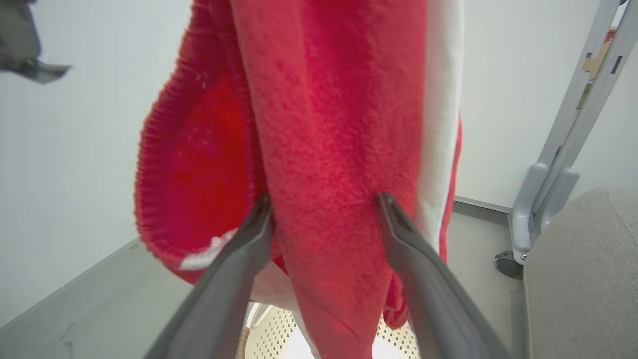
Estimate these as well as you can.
Would pixel x=585, y=136 be farther from the viewpoint than the basket at x=272, y=319?
Answer: yep
is pixel x=484, y=110 closer than 40 inches to the camera
Answer: yep
Which has the larger distance to the camera, pixel x=75, y=200 or pixel x=559, y=22?
Answer: pixel x=75, y=200
Pick the farther one: pixel x=436, y=193 or pixel x=543, y=23.
Answer: pixel x=543, y=23
Depth reading at pixel x=275, y=323?
Answer: 18.4 inches
